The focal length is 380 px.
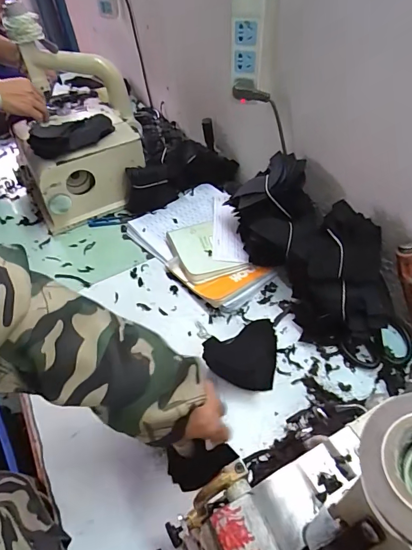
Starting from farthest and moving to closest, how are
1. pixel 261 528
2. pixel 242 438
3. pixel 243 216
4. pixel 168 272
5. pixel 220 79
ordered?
pixel 220 79 → pixel 168 272 → pixel 243 216 → pixel 242 438 → pixel 261 528

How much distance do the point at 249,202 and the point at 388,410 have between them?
488 millimetres

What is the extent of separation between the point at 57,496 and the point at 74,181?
0.579 metres

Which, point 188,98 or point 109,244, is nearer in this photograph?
point 109,244

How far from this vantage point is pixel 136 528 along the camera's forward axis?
44.5 cm

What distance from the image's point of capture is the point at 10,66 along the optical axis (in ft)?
3.287

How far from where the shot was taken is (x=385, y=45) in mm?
507

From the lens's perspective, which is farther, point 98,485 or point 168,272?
point 168,272

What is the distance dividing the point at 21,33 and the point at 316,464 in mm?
952

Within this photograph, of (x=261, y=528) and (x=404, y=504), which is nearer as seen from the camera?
(x=404, y=504)

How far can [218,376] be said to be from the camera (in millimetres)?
560

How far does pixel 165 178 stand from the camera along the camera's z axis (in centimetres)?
80.2

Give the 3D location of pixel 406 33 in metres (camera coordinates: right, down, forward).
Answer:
(0.259, -0.313, 0.484)

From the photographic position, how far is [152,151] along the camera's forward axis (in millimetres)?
1009

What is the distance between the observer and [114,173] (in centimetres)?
80.6

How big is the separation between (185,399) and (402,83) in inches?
20.32

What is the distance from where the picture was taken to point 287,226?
0.625 m

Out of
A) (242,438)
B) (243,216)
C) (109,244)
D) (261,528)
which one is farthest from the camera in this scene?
(109,244)

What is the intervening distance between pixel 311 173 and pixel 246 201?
0.121 metres

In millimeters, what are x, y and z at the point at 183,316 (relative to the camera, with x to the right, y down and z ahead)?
(-38, 67, 640)

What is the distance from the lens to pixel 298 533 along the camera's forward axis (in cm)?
31.6

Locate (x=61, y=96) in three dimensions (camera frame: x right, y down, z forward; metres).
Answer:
(-0.362, -0.448, 0.929)

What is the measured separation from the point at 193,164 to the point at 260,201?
25.9cm
